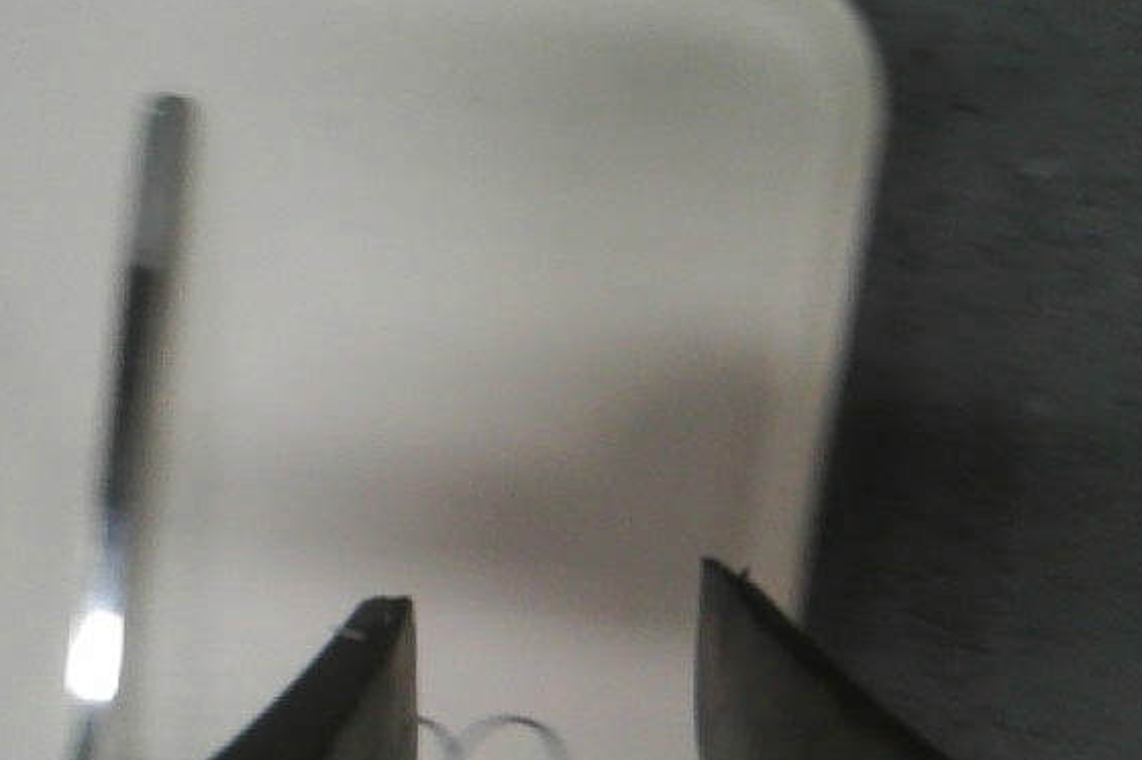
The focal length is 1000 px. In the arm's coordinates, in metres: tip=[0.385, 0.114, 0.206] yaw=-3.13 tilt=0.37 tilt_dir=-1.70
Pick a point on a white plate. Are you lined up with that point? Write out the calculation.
White plate: at (531, 182)
Going straight down, the gripper lands at: (542, 554)
Gap right in the image ≈ 0.000 m
Gap up in the image ≈ 0.076 m
Image right, in the arm's axes = (cos(yaw), sin(yaw)) = (cos(-3.13), sin(-3.13)) = (-1.000, -0.012)
Image up, in the arm's axes = (-sin(yaw), cos(yaw)) = (0.012, -1.000)
Move = gap right · image right + gap up · image up = 0.000 · (-1.000, -0.012) + 0.076 · (0.012, -1.000) = (0.001, -0.076) m
Target = tip + move = (0.385, 0.114) + (0.001, -0.076) = (0.386, 0.038) m
Length of the move = √(0.001² + (-0.076)²) = 0.076 m
Lined up (within 0.02 m)? 0.076 ≥ 0.02, so no
